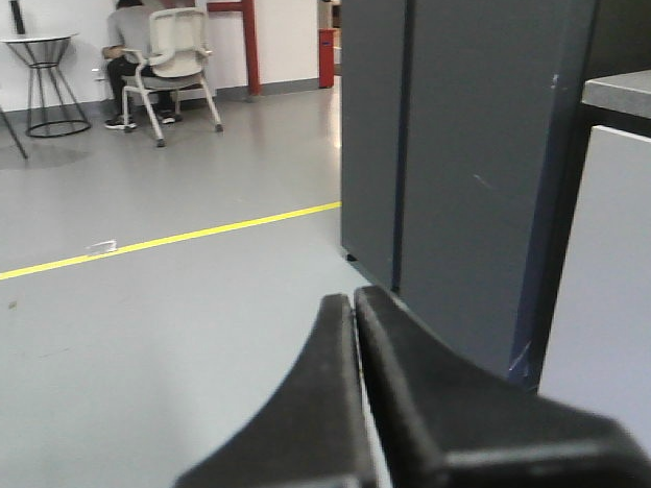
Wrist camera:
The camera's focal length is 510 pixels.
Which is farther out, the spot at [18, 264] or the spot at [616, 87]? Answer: the spot at [18, 264]
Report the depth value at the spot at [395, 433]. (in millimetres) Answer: 78 mm
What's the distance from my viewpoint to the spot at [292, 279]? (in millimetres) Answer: 1876 mm
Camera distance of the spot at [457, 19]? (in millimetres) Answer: 1148 mm
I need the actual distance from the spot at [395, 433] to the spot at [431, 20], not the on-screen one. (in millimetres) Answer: 1303 mm
